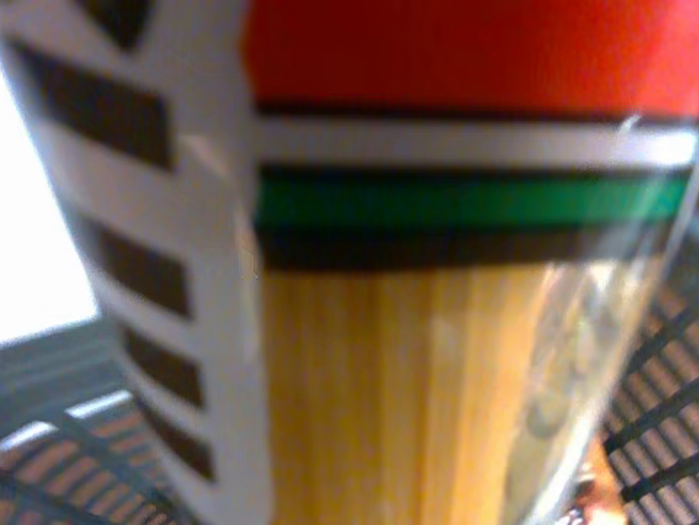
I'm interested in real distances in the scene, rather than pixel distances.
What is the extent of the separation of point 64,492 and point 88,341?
114 millimetres

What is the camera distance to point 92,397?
237 millimetres

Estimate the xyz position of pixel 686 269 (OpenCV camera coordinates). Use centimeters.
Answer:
(20.1, 0.4, 26.4)

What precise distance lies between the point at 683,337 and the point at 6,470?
1.227 feet

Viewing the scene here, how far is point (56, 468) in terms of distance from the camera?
259 millimetres

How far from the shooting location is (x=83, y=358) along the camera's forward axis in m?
0.219

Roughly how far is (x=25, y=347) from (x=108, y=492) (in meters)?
0.136

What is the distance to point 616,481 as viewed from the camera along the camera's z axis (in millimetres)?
356

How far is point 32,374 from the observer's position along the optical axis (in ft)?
0.694

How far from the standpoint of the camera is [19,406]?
217 millimetres

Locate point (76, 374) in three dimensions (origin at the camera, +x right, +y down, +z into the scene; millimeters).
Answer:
(-122, 50, 222)

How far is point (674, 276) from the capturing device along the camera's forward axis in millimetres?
271

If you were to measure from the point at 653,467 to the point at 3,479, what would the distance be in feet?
1.295

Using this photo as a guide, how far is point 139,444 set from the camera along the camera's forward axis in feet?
0.935

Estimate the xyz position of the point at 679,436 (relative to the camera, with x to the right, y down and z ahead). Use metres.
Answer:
(0.219, 0.116, 0.293)

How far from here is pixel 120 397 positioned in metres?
0.248
